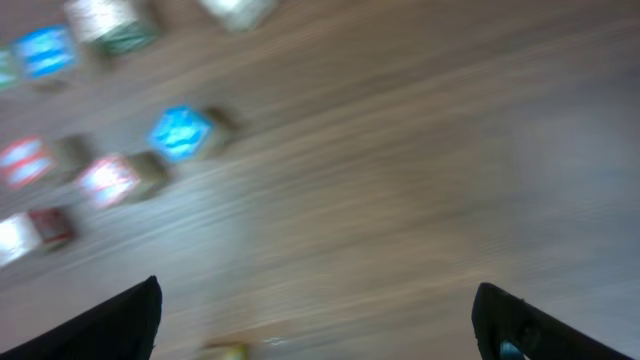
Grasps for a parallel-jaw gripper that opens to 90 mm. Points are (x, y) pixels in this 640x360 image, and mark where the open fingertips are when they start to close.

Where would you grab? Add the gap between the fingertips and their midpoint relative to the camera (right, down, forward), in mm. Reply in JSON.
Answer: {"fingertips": [[88, 192], [165, 156]], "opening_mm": 74, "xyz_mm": [-151, -3, 256]}

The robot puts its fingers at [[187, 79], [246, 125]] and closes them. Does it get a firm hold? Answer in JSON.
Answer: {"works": false, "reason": "slips"}

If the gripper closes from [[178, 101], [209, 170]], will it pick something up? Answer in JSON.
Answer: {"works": true}

